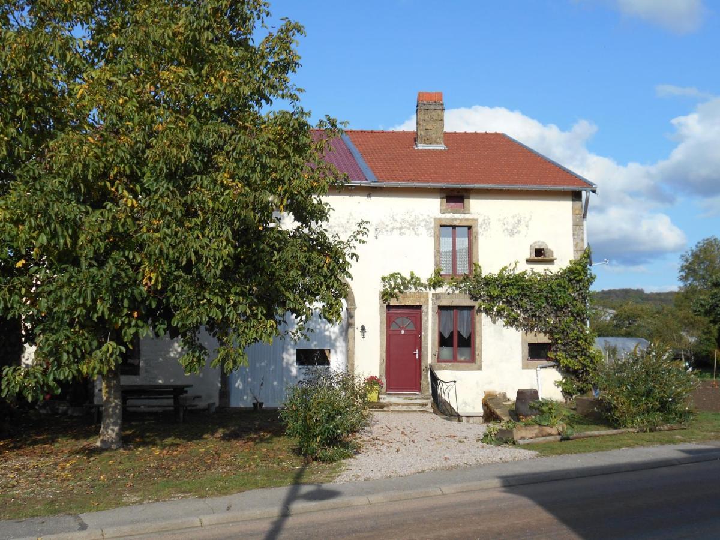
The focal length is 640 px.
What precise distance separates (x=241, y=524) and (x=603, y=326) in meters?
39.6

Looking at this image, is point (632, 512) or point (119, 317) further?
point (119, 317)

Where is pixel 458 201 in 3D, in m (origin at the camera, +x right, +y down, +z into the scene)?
(2.66, -1.86, 17.45)

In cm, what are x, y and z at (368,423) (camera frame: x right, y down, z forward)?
(18, 317, 1327)

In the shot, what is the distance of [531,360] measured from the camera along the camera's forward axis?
1695 centimetres

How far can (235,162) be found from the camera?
930cm

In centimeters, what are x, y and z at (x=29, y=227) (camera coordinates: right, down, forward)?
(-411, -53, 802)

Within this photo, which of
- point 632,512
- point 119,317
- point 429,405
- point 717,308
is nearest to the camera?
point 632,512

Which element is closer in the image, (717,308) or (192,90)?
(192,90)

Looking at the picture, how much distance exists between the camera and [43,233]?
8.04m

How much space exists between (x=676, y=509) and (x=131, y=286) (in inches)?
286

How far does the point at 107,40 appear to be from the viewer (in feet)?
33.0

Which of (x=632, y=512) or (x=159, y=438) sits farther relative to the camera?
(x=159, y=438)

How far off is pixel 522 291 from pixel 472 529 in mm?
10732

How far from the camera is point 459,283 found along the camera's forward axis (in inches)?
668

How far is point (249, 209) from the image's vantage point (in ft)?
29.4

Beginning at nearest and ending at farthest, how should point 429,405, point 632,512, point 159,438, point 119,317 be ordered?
point 632,512 < point 119,317 < point 159,438 < point 429,405

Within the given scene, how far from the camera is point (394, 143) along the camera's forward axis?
65.3ft

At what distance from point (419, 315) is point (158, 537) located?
1090 centimetres

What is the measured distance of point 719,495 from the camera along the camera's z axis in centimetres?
789

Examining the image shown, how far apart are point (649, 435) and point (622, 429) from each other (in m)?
0.49

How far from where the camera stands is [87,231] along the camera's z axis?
8.23m

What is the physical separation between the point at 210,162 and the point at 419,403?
8684mm
